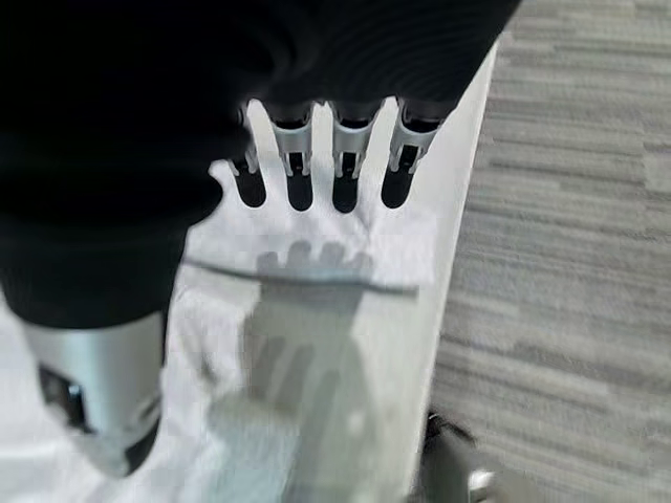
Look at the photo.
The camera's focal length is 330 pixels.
Depth estimate for pixel [635, 284], please. Tell me briefly.
Maybe 0.942 m.
Pixel [517, 141] is how far from pixel [111, 401]? Tell me briefly.
Approximately 1.409 m.
Which is nearer in depth, pixel [556, 319] or pixel [517, 141]? Tell me briefly.
Pixel [556, 319] is closer to the camera.
Compute the depth of pixel [111, 401] in camera coordinates. Tell me briefly.
Roughly 0.102 m from the viewpoint.
I want to know how far pixel [626, 319] is from the camera. Tell me briefly.
0.915 m or so.
Please verify whether the lens is less than 0.6 m from pixel [528, 258]. True or false?
False.
From where this photo was taken, how far away is pixel [68, 240]? Tell me briefly.
Depth: 0.065 m.
